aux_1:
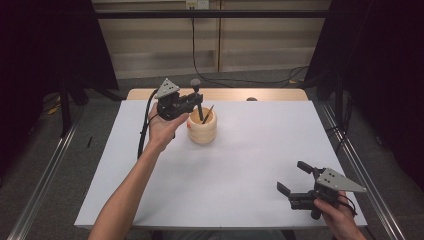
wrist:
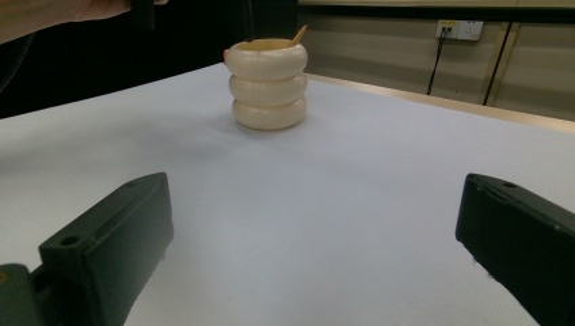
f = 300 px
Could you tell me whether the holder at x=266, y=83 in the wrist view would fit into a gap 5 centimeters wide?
nope
